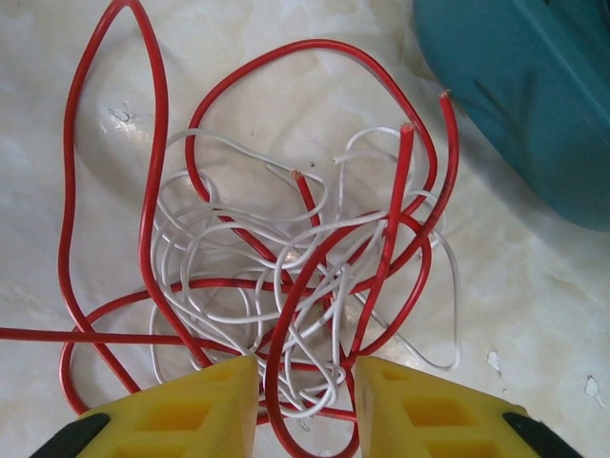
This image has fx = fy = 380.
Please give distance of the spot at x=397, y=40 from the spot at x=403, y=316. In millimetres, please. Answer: 110 mm
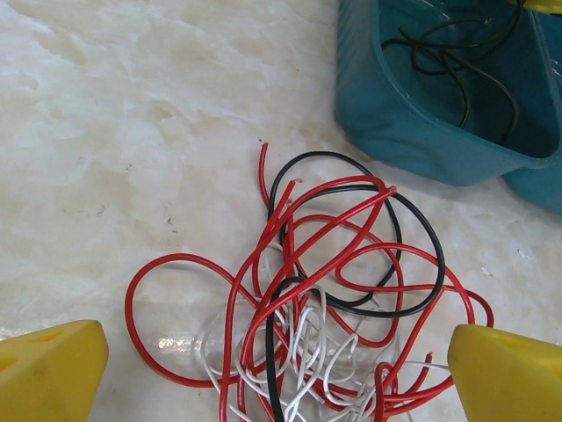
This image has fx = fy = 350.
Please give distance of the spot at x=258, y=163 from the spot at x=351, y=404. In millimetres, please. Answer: 143 mm
